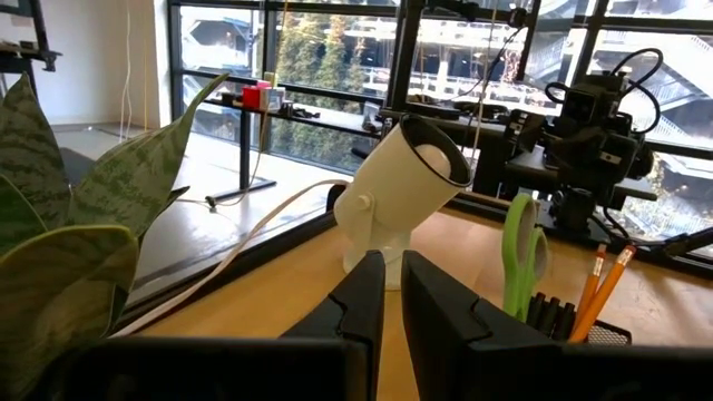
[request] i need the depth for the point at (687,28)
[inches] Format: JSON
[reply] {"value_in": 94.6}
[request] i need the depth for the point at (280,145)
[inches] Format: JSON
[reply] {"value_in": 140.7}
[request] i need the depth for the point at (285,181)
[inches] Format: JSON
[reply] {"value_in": 121.0}
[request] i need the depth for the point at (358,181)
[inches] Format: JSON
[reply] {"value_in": 16.9}
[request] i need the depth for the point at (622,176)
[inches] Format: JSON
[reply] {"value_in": 23.8}
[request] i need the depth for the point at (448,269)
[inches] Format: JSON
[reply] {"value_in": 19.9}
